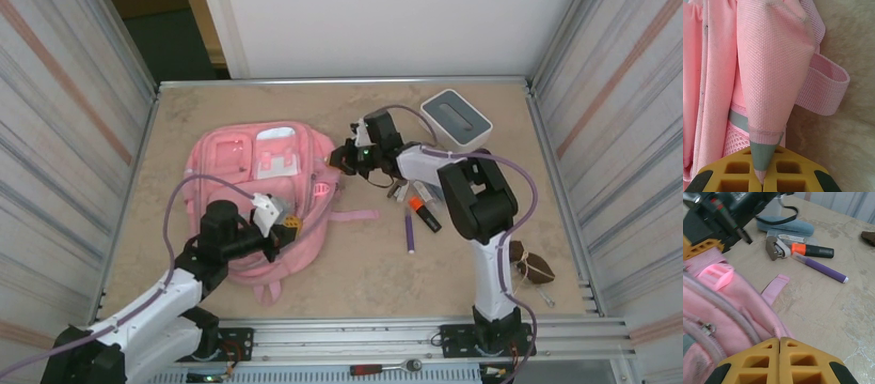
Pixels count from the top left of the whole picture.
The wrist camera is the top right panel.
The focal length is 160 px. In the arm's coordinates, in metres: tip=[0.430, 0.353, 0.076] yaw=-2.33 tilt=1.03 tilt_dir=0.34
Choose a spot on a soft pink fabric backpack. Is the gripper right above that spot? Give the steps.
Soft pink fabric backpack: pixel (772, 80)
Where the gripper would land: (825, 134)
Error right in the picture: about 0.024 m (measured parallel to the ground, though from here the point appears left of the landing spot)
Error up in the picture: about 0.042 m
Picture right, in the arm's axes = (cos(yaw), sin(yaw)) = (cos(-2.33), sin(-2.33)) = (-0.688, -0.725)
Picture up, in the arm's axes = (-sin(yaw), cos(yaw)) = (0.725, -0.688)
Move = error right * picture right + error up * picture up = 0.024 * (-0.688, -0.725) + 0.042 * (0.725, -0.688) = (0.014, -0.046) m
New position = tip + move = (0.430, 0.353) + (0.014, -0.046) = (0.444, 0.307) m
Distance to move = sqrt(0.014^2 + (-0.046)^2) = 0.048 m
Lined up (within 0.02 m)? 0.048 >= 0.02, so no
